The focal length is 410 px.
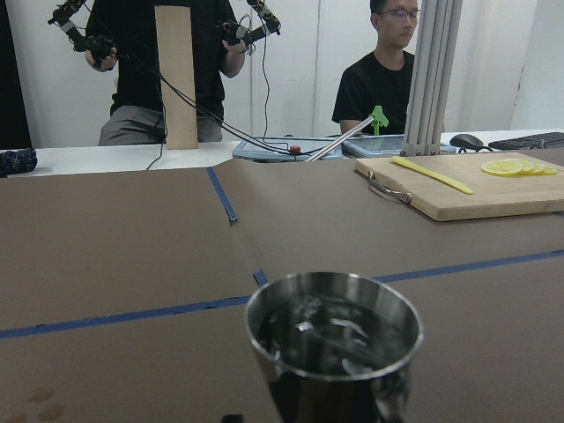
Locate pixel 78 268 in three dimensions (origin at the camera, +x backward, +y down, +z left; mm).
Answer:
(-366, 49, 182)

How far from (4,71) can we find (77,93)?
34.6 cm

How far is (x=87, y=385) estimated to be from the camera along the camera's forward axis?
0.240 metres

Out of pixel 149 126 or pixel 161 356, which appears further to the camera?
pixel 149 126

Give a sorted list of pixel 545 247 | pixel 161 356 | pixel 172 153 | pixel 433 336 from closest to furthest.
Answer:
1. pixel 161 356
2. pixel 433 336
3. pixel 545 247
4. pixel 172 153

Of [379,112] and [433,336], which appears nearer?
[433,336]

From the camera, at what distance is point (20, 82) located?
2143 millimetres

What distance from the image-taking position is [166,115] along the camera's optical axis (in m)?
1.212

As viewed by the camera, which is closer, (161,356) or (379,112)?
(161,356)

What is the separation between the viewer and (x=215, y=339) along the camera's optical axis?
28.0cm

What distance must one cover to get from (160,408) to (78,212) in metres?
0.333

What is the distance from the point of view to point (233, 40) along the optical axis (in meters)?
1.362

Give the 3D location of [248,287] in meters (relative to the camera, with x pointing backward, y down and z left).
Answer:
(-0.342, 0.062, 0.028)

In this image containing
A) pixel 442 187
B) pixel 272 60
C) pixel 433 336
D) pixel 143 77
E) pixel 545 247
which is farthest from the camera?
pixel 272 60

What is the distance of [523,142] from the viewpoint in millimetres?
1370

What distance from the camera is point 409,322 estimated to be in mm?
142

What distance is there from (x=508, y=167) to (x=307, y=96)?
2173 mm

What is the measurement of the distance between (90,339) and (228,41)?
1.293 meters

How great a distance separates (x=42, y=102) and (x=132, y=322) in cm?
235.2

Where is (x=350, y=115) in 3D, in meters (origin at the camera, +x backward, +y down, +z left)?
(-1.771, -0.423, -0.292)

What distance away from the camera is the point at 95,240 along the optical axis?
42.0 cm

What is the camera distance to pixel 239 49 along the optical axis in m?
1.433

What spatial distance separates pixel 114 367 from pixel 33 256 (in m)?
0.193
